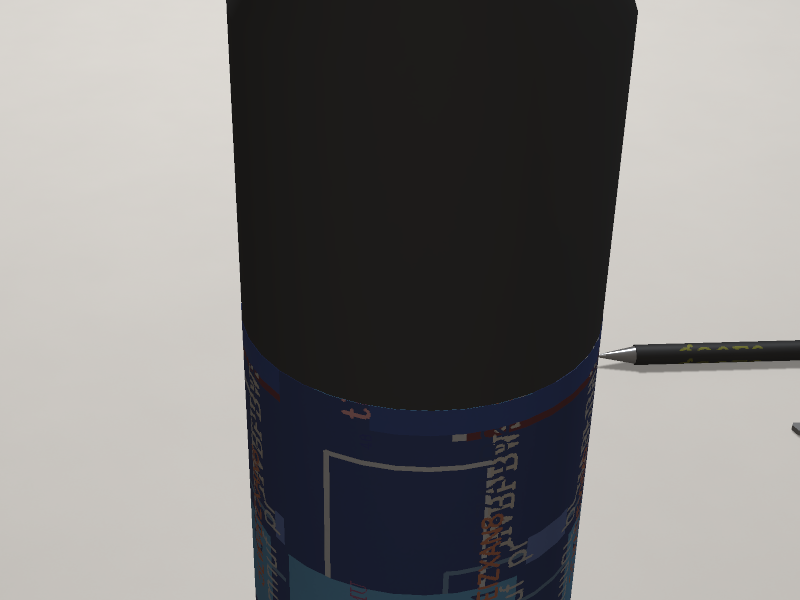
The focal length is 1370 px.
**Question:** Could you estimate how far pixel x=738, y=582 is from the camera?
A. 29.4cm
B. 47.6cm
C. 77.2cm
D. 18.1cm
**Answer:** B

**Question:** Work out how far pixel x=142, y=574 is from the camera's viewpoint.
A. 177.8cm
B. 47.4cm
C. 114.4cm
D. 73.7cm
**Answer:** B

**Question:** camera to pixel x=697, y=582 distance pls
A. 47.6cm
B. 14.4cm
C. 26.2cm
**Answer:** A

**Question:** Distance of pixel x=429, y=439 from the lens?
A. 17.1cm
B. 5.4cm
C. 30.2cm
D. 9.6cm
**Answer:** C

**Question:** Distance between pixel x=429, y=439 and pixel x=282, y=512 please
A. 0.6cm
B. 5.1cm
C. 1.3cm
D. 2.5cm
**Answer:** B

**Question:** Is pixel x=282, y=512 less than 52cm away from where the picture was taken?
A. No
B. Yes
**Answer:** B

